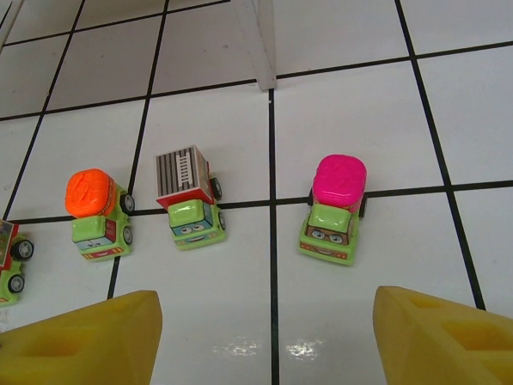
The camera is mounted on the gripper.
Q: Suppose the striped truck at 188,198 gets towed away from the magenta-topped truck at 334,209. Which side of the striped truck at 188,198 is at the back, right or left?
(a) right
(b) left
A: (a) right
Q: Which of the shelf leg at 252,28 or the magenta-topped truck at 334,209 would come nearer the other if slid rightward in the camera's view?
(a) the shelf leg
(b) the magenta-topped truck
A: (a) the shelf leg
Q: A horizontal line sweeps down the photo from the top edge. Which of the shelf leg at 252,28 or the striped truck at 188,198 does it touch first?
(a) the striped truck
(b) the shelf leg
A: (b) the shelf leg
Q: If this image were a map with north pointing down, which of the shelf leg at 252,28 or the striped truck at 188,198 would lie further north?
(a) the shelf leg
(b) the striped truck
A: (b) the striped truck
